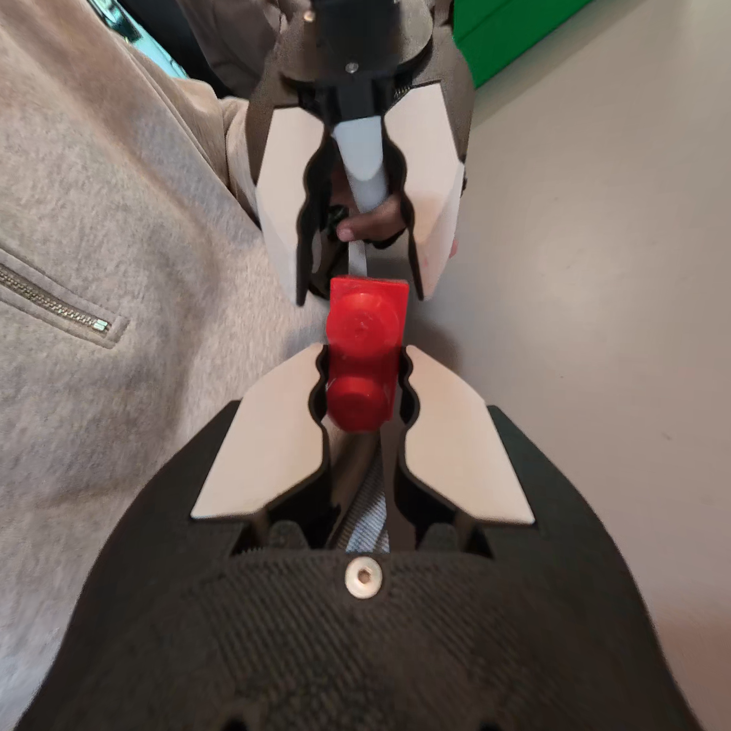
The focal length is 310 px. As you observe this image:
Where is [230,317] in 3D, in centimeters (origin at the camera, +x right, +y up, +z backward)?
(-11.1, 4.0, -25.4)

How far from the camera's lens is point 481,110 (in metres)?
0.323

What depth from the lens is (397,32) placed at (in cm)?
13.7

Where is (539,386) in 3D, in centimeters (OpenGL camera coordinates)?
(9.2, -1.1, -16.2)

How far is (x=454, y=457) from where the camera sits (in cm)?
7.7

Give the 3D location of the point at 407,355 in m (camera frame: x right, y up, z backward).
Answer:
(0.016, 0.004, -0.120)

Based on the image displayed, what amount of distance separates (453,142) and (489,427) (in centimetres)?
11.5

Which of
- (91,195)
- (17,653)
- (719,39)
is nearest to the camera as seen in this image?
(17,653)

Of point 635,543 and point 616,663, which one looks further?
point 635,543

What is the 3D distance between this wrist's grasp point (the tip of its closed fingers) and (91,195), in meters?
0.189

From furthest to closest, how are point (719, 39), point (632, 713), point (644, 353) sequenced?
point (719, 39), point (644, 353), point (632, 713)

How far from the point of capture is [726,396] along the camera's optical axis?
0.417ft

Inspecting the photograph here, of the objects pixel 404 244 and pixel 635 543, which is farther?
pixel 404 244

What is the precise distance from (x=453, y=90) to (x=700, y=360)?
0.526ft

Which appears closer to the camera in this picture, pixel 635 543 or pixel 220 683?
pixel 220 683

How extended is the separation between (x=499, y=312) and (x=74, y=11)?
328 mm

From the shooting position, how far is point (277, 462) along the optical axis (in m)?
0.075

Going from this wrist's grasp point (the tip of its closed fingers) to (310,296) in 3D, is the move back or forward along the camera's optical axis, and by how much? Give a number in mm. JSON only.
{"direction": "forward", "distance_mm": 126}

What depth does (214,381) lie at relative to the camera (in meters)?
0.221

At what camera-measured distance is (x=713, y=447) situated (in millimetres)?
121

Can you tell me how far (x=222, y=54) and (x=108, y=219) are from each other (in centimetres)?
95.4

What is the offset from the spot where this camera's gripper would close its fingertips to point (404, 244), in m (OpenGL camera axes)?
(0.035, 0.102, -0.128)

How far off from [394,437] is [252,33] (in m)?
1.039

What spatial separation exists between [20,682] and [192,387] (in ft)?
0.471

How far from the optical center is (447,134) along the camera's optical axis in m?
0.126

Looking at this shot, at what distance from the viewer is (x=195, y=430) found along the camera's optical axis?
201 mm

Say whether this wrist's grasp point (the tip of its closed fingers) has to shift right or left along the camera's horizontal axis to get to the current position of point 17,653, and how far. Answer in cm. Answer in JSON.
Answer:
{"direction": "left", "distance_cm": 12.7}
